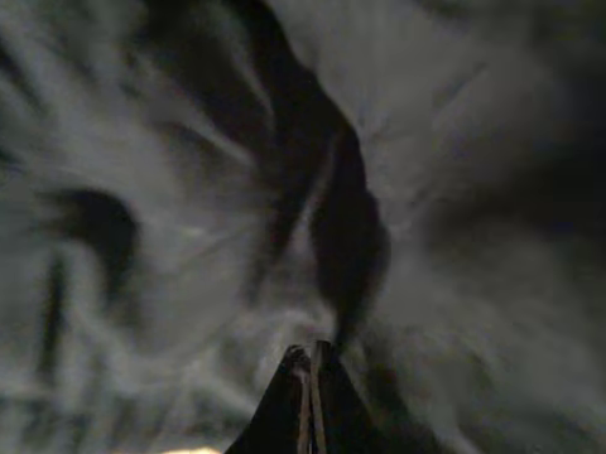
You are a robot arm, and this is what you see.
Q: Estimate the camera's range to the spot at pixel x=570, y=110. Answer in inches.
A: Approximately 4.0in
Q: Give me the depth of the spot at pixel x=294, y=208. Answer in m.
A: Approximately 0.145m
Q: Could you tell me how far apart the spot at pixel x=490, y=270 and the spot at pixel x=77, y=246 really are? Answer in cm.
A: Approximately 16.0cm
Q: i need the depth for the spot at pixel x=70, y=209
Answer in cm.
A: Approximately 17.4cm
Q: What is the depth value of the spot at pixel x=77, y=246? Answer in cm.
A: Approximately 17.4cm
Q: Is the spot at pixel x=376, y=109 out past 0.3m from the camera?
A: No
